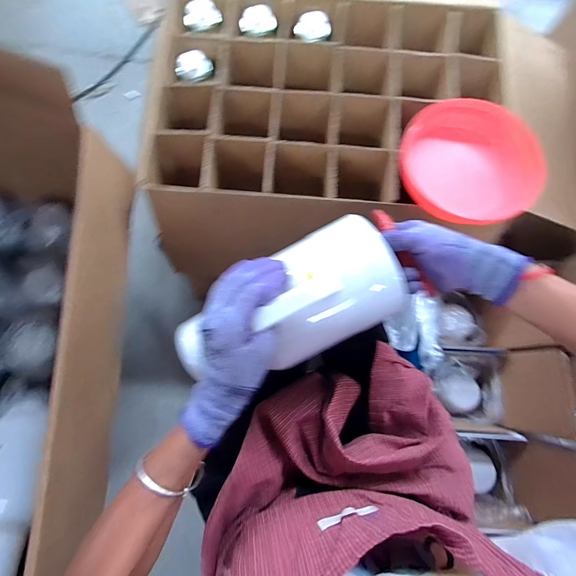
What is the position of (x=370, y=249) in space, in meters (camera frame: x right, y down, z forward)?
(0.083, -0.039, 0.300)

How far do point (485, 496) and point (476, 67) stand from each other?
85.0 centimetres

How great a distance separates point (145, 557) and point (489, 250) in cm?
43.7

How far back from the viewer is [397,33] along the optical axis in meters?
0.628

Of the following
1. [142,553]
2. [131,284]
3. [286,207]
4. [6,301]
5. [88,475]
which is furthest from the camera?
[131,284]

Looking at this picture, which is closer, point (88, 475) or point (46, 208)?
point (88, 475)

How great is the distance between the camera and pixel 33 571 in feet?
1.099

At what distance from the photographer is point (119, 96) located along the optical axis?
108.3 centimetres

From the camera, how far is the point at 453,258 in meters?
0.314

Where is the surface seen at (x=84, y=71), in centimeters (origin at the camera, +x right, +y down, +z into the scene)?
(-76.5, -81.0, 111.4)

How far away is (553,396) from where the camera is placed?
0.480 m

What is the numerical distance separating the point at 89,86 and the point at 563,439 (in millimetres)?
1628

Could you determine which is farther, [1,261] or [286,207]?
[1,261]

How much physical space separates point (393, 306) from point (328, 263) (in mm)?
88

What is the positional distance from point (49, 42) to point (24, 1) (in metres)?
0.443

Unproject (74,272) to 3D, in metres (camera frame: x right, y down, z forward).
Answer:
(-0.317, -0.022, 0.438)

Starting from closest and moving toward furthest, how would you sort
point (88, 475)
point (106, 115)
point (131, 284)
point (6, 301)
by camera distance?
point (88, 475) < point (6, 301) < point (131, 284) < point (106, 115)

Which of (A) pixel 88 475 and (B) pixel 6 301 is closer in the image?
(A) pixel 88 475

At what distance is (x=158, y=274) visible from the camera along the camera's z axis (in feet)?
2.976

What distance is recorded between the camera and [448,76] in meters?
0.594

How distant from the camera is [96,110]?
104.5 cm

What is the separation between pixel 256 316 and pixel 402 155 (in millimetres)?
439

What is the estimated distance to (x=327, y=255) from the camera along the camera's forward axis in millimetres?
307
